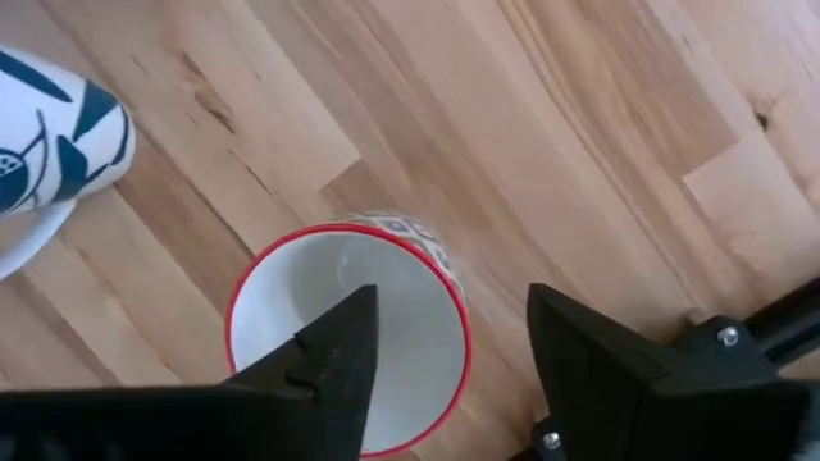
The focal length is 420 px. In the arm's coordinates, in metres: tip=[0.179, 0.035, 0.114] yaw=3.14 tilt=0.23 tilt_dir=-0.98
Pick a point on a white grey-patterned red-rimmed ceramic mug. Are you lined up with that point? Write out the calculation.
White grey-patterned red-rimmed ceramic mug: pixel (423, 372)
Going straight down, the gripper lands at: (465, 225)
Offset right in the picture ≈ -0.012 m
Offset up in the picture ≈ -0.035 m
Picture right, in the arm's axes = (cos(yaw), sin(yaw)) = (cos(3.14), sin(3.14)) = (-1.000, 0.002)
Picture up, in the arm's axes = (-sin(yaw), cos(yaw)) = (-0.002, -1.000)
Move = offset right × picture right + offset up × picture up = -0.012 × (-1.000, 0.002) + (-0.035) × (-0.002, -1.000) = (0.012, 0.035) m
Target = tip + move = (0.179, 0.035) + (0.012, 0.035) = (0.191, 0.070) m
Length of the move = √(0.012² + 0.035²) = 0.037 m
Lined up (within 0.02 m)? 0.037 ≥ 0.02, so no
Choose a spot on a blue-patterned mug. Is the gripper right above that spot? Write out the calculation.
Blue-patterned mug: pixel (67, 128)
Going straight down, the gripper lands at: (465, 225)
Offset right in the picture ≈ -0.181 m
Offset up in the picture ≈ 0.051 m
Picture right, in the arm's axes = (cos(yaw), sin(yaw)) = (cos(3.14), sin(3.14)) = (-1.000, 0.002)
Picture up, in the arm's axes = (-sin(yaw), cos(yaw)) = (-0.002, -1.000)
Move = offset right × picture right + offset up × picture up = -0.181 × (-1.000, 0.002) + 0.051 × (-0.002, -1.000) = (0.181, -0.051) m
Target = tip + move = (0.179, 0.035) + (0.181, -0.051) = (0.360, -0.016) m
Length of the move = √(0.181² + (-0.051)²) = 0.188 m
Lined up (within 0.02 m)? 0.188 ≥ 0.02, so no
